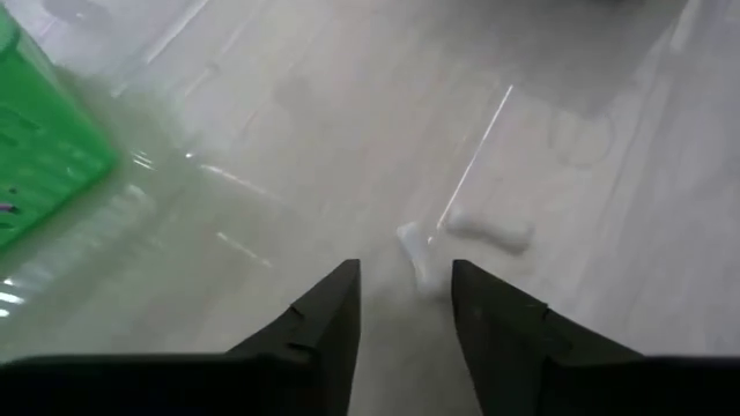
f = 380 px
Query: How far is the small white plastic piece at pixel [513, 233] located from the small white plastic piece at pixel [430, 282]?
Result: 1.2 inches
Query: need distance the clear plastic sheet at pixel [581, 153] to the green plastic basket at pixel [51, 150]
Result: 6.9 inches
